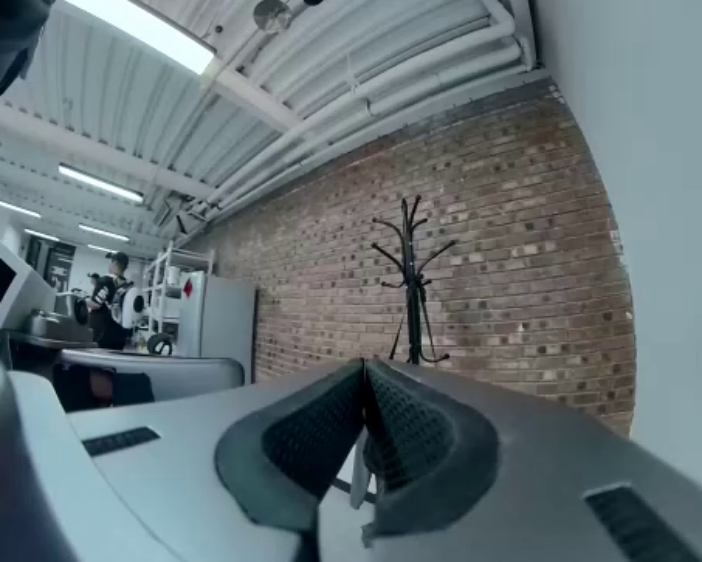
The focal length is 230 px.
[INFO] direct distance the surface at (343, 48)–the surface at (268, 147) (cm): 96.1
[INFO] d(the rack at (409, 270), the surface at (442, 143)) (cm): 90.8
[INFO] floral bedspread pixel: not in the image
